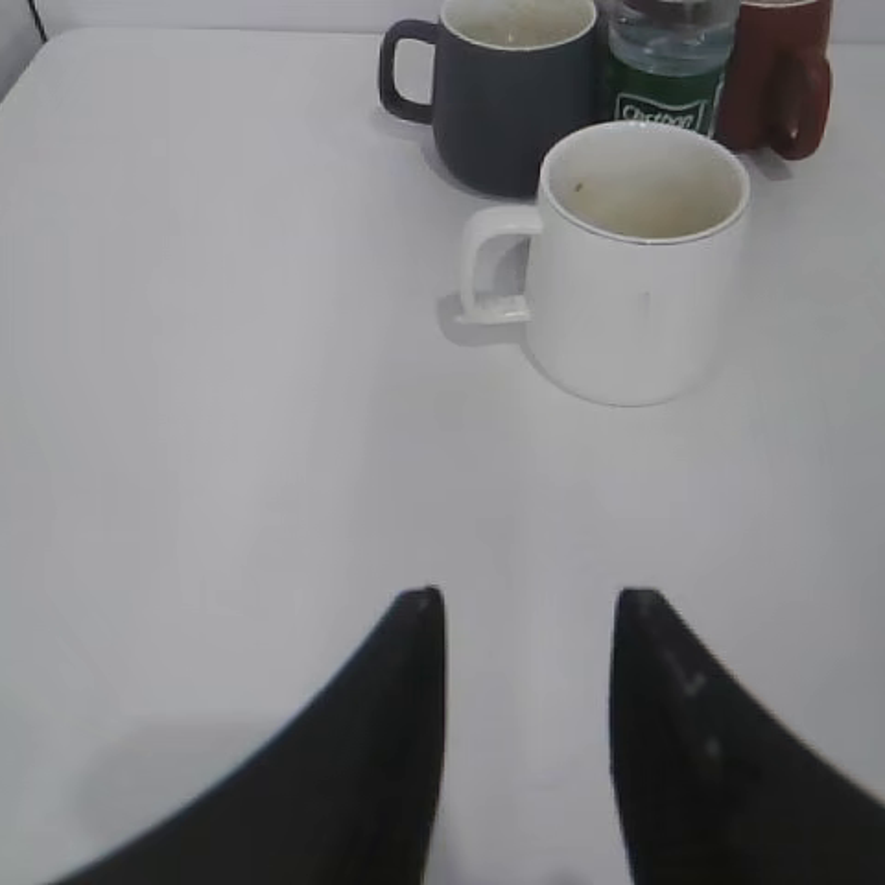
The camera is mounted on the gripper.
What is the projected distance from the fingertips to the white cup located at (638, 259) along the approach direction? 22.9 centimetres
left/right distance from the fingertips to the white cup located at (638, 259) 4.4 centimetres to the right
